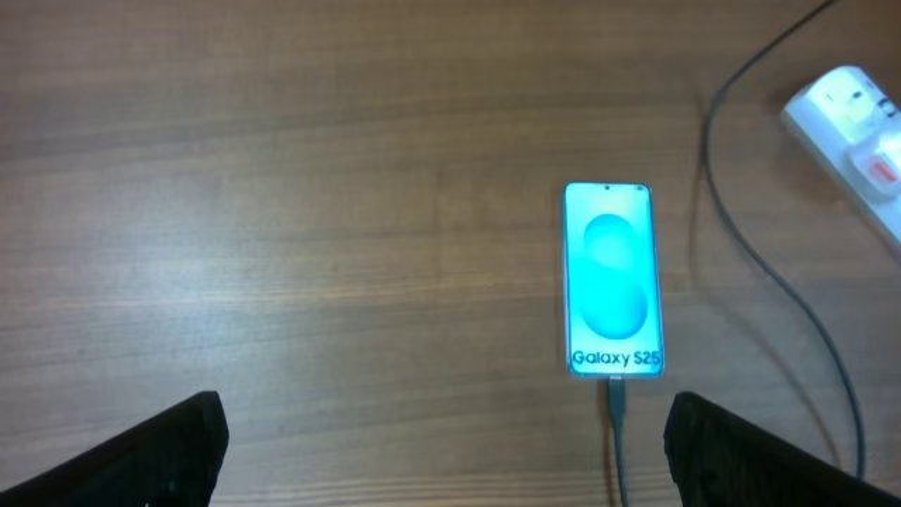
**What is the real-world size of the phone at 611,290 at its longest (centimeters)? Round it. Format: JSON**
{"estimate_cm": 14}

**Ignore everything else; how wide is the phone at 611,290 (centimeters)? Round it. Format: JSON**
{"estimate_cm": 7}

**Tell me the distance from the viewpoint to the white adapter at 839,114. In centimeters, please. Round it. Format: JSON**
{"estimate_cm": 36}

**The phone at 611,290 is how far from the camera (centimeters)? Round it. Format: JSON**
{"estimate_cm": 34}

